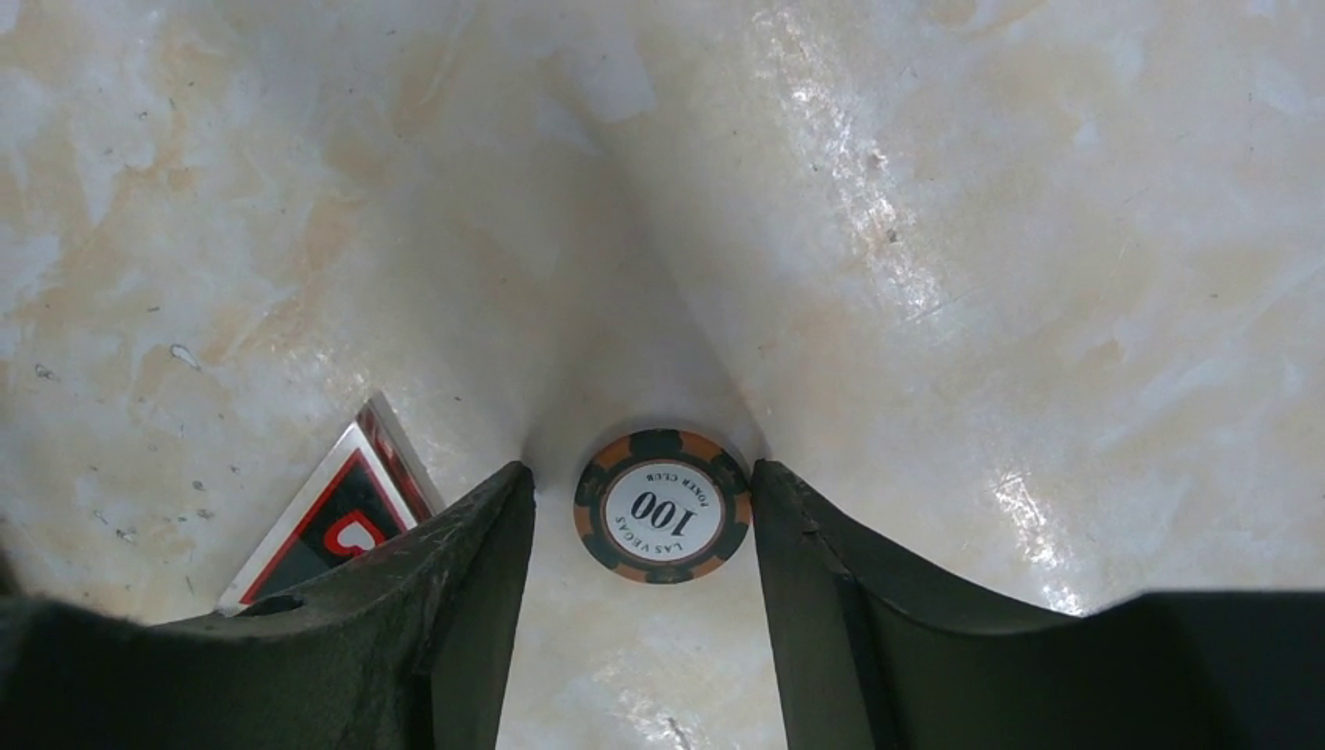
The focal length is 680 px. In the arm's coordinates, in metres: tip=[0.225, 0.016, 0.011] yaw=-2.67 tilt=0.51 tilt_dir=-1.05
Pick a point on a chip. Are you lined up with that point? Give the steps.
Chip: pixel (664, 491)
Where the gripper would land: (645, 472)
Offset right in the picture ≈ 0.005 m
Offset up in the picture ≈ -0.004 m
Picture right, in the arm's axes = (cos(yaw), sin(yaw)) = (cos(-2.67), sin(-2.67)) = (-0.891, -0.454)
Picture up, in the arm's axes = (-sin(yaw), cos(yaw)) = (0.454, -0.891)
Move = offset right · picture right + offset up · picture up = 0.005 · (-0.891, -0.454) + (-0.004) · (0.454, -0.891) = (-0.006, 0.001) m
New position = tip + move = (0.225, 0.016) + (-0.006, 0.001) = (0.219, 0.017) m
Length of the move = √((-0.006)² + 0.001²) = 0.006 m
Lined up (within 0.02 m)? 0.006 < 0.02, so yes
